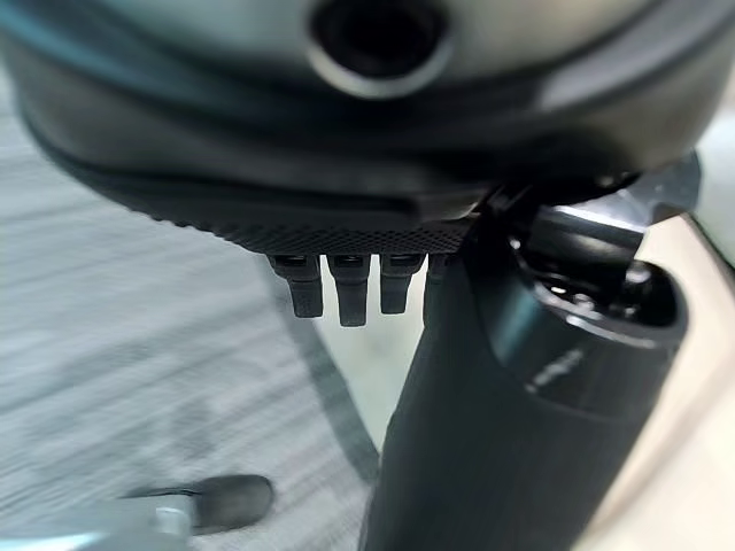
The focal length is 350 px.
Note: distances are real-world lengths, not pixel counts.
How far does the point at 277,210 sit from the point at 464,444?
5.8 centimetres

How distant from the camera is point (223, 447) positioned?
54.3 cm

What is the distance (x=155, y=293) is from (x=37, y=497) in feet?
1.028

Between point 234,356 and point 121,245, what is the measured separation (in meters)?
0.274

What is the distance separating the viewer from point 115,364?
540 mm

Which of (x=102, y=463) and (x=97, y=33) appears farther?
(x=102, y=463)

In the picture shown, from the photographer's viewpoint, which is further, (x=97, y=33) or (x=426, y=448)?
(x=426, y=448)

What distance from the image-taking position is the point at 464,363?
2.59 inches

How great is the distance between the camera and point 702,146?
0.394m

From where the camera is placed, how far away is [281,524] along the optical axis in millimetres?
529

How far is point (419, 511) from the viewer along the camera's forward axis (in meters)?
0.082

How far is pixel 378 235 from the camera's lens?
3.12 inches

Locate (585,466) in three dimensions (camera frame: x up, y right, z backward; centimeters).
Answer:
(-3.2, 3.6, -6.3)

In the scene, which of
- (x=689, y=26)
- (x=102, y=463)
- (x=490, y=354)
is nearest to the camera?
(x=689, y=26)

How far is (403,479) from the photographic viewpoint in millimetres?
84

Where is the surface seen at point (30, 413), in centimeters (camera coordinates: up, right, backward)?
(-18.0, -50.8, -49.3)

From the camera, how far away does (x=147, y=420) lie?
1.730 ft

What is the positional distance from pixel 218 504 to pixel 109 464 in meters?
0.164

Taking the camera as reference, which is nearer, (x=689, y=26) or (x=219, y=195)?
(x=689, y=26)

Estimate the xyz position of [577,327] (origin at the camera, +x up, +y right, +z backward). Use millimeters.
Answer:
(-6, 29, -53)

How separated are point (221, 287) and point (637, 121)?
65.4 centimetres

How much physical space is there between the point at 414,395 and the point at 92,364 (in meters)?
0.646

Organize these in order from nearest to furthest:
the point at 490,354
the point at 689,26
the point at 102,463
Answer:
1. the point at 689,26
2. the point at 490,354
3. the point at 102,463
